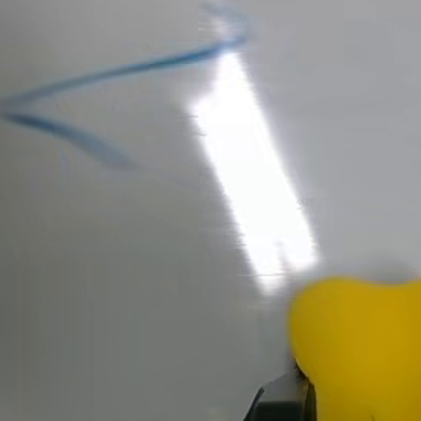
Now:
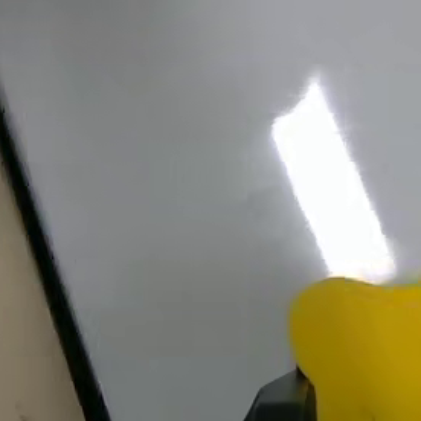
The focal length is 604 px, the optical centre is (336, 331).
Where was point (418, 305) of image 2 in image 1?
moved
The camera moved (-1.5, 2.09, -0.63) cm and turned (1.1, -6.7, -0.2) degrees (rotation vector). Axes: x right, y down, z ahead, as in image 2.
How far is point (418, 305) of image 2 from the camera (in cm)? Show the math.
In image 1: it moved, so can't triangulate
Depth ≈ 9.5 cm
